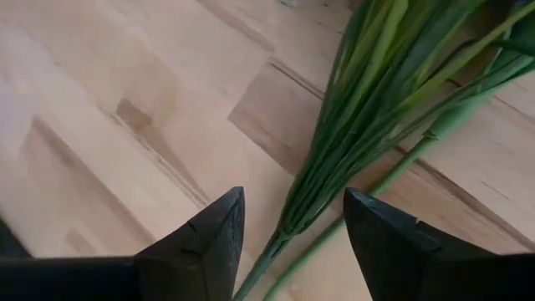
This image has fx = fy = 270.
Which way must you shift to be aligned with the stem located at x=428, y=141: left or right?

Right

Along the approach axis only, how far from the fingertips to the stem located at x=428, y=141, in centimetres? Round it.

Approximately 1 centimetre

